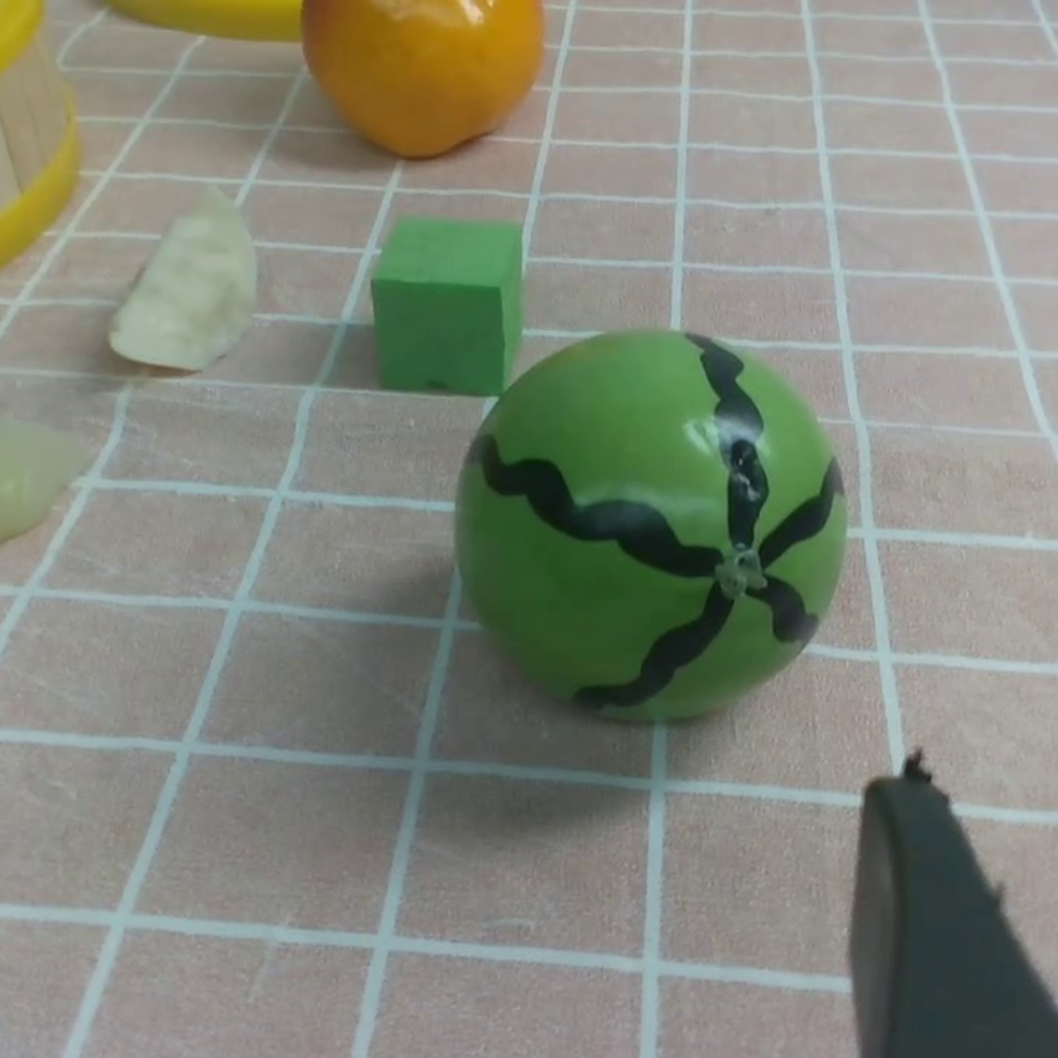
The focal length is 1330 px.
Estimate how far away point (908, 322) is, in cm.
38.5
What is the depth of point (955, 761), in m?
0.268
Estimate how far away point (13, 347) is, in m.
0.380
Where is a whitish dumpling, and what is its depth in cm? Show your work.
Location: (182, 318)
Opposite edges: (150, 261), (250, 322)
Apparent span = sqrt((250 - 150)^2 + (322 - 261)^2) = 117 px
Actual span ≈ 3.3 cm
Depth = focal length * actual span / apparent span = 1330 * 3.3 / 117 = 37.5 cm
